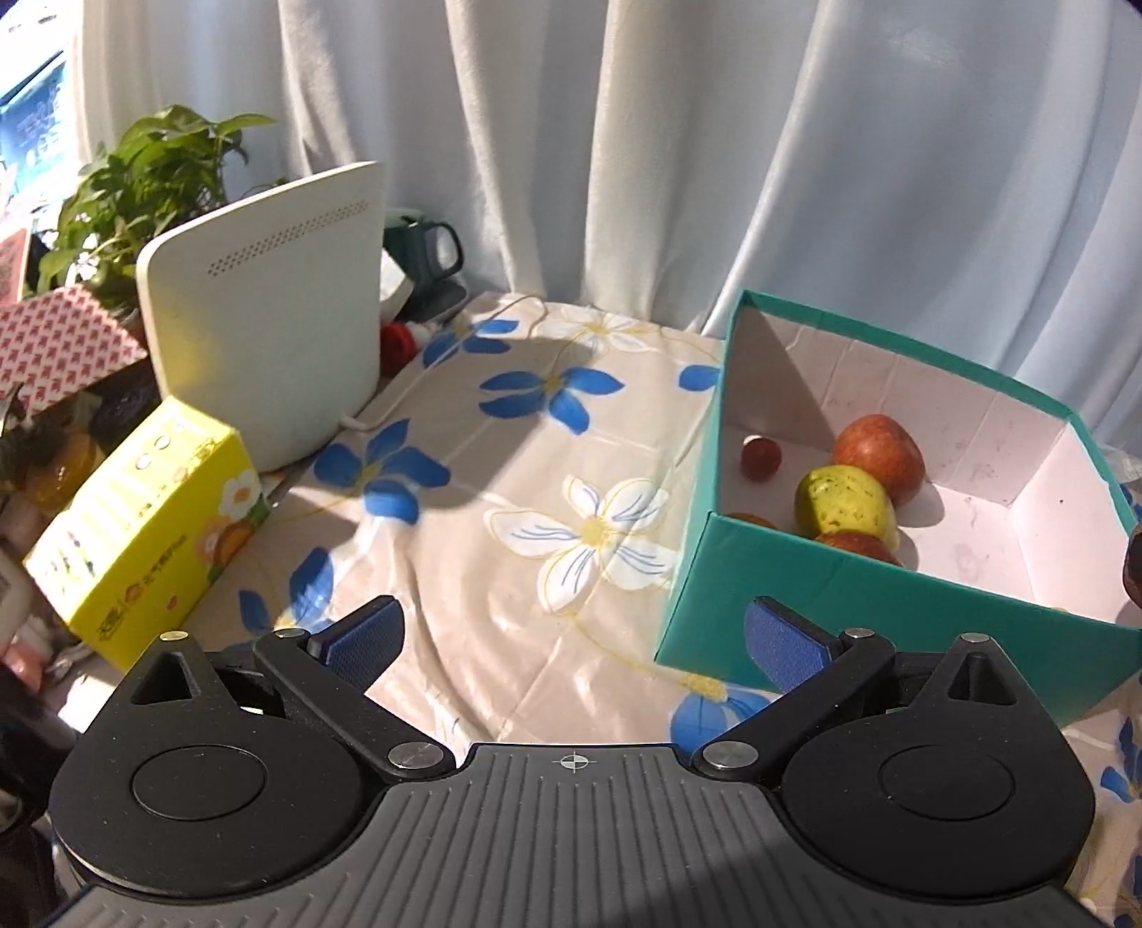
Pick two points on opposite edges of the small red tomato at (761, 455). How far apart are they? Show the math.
True size ≈ 3.0 cm
Edge pixels: (759, 481), (763, 437)
Size in pixels = √((763 − 759)² + (481 − 437)²) = 44 px
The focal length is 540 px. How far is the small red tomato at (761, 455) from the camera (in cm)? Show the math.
Depth = focal length × true size / size in pixels = 540 × 3.0 / 44 = 36.8 cm
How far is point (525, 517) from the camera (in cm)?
30.9
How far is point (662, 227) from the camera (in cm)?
41.0
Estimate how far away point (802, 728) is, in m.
0.063
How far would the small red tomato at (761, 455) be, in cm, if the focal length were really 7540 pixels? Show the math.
Depth = focal length × true size / size in pixels = 7540 × 3.0 / 44 = 514.1 cm
